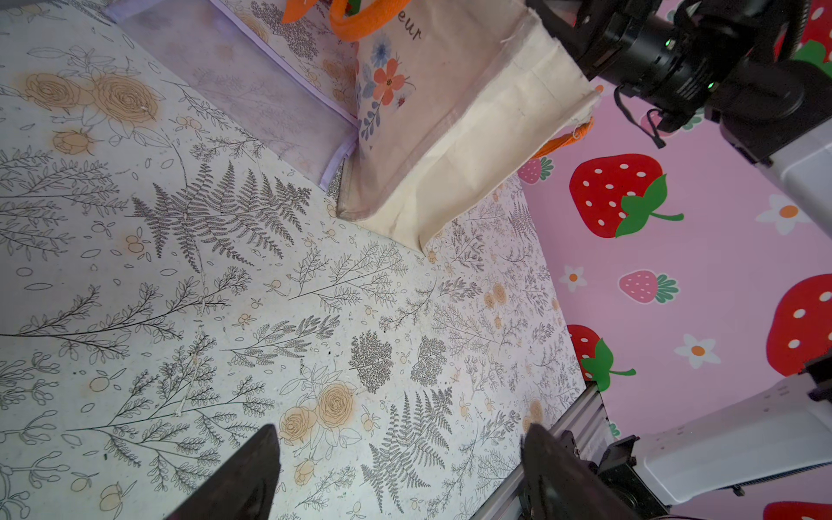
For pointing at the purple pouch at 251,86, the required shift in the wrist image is up.
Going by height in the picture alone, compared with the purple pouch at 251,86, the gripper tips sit lower.
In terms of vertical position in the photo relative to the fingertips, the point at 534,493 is further down.
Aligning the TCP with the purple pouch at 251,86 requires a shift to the left.
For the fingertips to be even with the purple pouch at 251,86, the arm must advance 31.8 cm.
